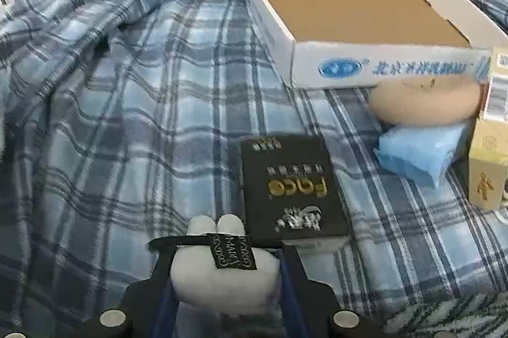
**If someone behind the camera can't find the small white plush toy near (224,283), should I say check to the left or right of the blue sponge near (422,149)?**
left

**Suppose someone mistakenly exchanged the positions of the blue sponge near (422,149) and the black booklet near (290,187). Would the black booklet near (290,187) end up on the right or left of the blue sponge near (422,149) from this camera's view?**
right

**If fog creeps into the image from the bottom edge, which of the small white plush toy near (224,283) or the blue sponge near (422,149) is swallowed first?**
the small white plush toy

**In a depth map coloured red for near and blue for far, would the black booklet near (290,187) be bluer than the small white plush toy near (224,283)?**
yes

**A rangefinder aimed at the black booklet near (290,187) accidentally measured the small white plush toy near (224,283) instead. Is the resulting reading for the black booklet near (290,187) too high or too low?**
too low

